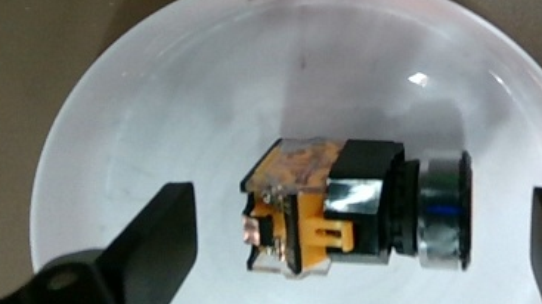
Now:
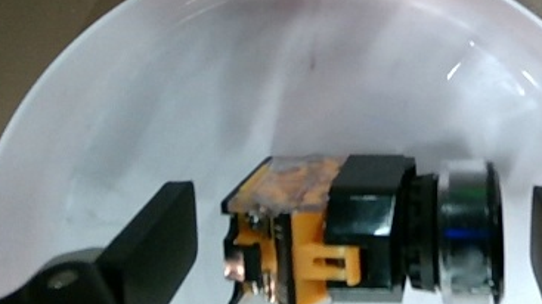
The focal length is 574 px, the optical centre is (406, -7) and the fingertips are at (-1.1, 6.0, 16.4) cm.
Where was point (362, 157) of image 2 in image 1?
[358, 142]
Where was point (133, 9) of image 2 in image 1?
[146, 27]
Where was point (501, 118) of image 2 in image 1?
[468, 105]
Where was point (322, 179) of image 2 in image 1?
[324, 162]
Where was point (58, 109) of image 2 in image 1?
[91, 111]
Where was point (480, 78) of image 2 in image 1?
[450, 73]
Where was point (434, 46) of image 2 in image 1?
[409, 46]
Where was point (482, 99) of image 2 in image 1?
[451, 89]
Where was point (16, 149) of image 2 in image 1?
[61, 144]
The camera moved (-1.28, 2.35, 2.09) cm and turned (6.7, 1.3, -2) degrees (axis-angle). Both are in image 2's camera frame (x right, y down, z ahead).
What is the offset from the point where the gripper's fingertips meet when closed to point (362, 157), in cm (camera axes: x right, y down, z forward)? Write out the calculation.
In image 1: (358, 142)
Lens distortion: small
Corrected for the turn = (358, 142) rotated by (-6.7, -1.3, 2) degrees = (336, 215)
Parallax in y = 215 - 157 = 58 px
Pixels from centre = 215 - (-7) = 222 px
Depth = (focal length · move down - pixels from centre · move ahead) / parallax = (574 · 2.35 - 222 · 2.09) / 58 = (1348.9 - 463.98) / 58 = 884.92 / 58 = 15.3 cm
Right of the camera = (x - centre x) · depth / focal length = (362 - 406) · 15.3 / 574 = -1.2 cm
Down from the camera = (y - centre y) · depth / focal length = (157 - (-7)) · 15.3 / 574 = 4.4 cm
From the fingertips = (right, down, depth) - fingertips = (-1.2, 4.4, 15.3) - (-1.1, 6.0, 16.4) = (-0.1, -1.6, -1.1) cm
Between the fingers? maybe
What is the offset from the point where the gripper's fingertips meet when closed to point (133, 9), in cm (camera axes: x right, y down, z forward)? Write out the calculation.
In image 1: (146, 27)
Lens distortion: small
Corrected for the turn = (146, 27) rotated by (-6.7, -1.3, 2) degrees = (124, 86)
Parallax in y = 86 - 9 = 77 px
Pixels from centre = 86 - (-7) = 93 px
Depth = (focal length · move down - pixels from centre · move ahead) / parallax = (574 · 2.35 - 93 · 2.09) / 77 = (1348.9 - 194.37) / 77 = 1154.53 / 77 = 15.0 cm
Right of the camera = (x - centre x) · depth / focal length = (133 - 406) · 15.0 / 574 = -7.1 cm
Down from the camera = (y - centre y) · depth / focal length = (9 - (-7)) · 15.0 / 574 = 0.4 cm
From the fingertips = (right, down, depth) - fingertips = (-7.1, 0.4, 15.0) - (-1.1, 6.0, 16.4) = (-6.0, -5.6, -1.4) cm
Between the fingers? no
